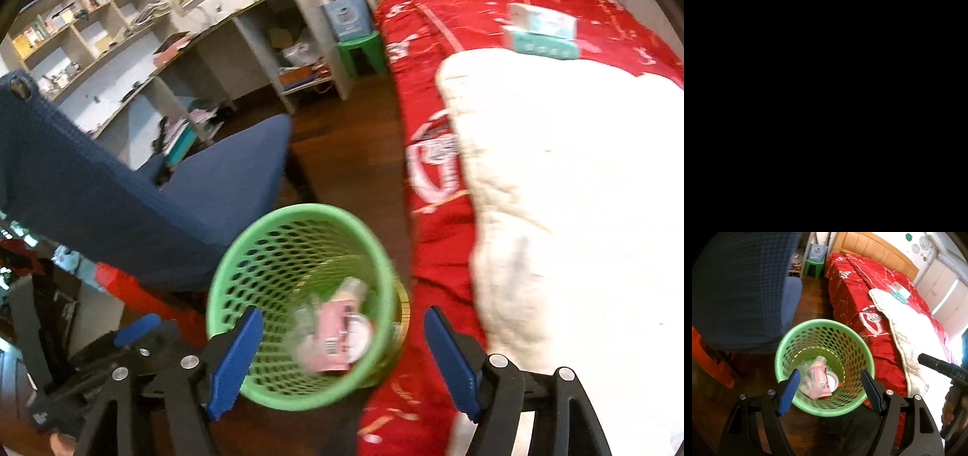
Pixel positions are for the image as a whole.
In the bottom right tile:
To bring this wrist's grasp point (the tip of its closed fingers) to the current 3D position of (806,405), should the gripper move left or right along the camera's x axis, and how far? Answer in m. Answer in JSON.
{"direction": "left", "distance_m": 0.053}

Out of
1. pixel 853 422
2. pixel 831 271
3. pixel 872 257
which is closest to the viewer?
pixel 853 422

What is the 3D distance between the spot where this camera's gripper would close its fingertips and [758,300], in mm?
162

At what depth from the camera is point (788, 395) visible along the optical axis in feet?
0.26

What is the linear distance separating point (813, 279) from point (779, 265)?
1581 millimetres

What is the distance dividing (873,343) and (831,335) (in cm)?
15.4

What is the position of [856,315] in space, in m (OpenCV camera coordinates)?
(0.117, -0.129, 0.464)

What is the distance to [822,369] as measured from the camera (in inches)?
16.14

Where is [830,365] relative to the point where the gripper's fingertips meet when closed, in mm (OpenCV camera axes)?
(-2, 71, 373)

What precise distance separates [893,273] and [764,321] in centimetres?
187.3

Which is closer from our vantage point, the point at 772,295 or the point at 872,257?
the point at 772,295

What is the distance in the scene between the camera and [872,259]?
122.3 centimetres

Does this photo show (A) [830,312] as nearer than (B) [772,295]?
No

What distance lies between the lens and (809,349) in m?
0.45

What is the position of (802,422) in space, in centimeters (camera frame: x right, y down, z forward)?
(-16.7, 46.1, 47.9)

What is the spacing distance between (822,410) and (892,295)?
2.291 feet

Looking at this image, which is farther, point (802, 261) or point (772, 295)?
point (802, 261)

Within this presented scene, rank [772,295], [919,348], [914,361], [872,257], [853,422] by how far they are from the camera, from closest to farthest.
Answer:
[772,295] < [853,422] < [914,361] < [919,348] < [872,257]

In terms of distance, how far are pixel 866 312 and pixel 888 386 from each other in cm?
32.0

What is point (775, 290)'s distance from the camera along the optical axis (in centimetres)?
13.5

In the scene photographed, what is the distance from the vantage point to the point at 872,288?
534mm

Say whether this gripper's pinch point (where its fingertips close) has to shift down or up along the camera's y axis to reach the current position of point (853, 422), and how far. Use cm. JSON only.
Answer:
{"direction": "down", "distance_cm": 18.1}

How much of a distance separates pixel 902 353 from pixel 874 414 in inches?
7.96

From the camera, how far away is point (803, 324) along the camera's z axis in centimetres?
28.9

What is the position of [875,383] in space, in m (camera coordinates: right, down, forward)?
(0.041, 0.037, 0.087)

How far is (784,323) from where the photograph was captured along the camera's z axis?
0.987ft

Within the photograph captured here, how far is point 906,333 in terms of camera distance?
31.0 centimetres
